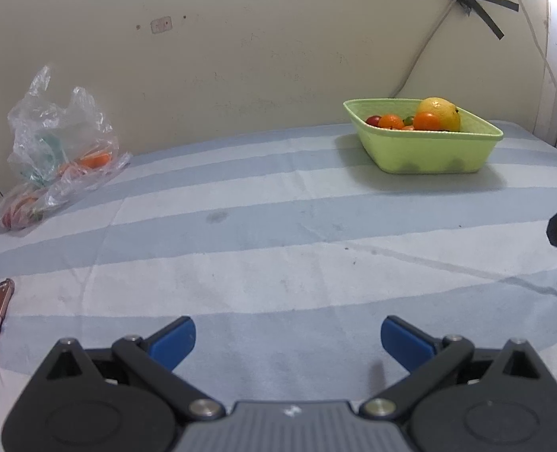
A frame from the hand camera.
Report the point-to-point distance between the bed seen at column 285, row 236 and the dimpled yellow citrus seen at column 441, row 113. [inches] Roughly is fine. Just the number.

11

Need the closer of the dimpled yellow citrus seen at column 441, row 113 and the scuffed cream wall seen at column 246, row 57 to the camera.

dimpled yellow citrus

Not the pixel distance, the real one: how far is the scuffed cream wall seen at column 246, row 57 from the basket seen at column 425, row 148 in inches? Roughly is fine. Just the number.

12

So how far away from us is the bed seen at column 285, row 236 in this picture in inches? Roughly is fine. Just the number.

10

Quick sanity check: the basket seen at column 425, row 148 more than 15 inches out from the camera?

No.

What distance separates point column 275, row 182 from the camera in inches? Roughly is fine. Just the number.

12

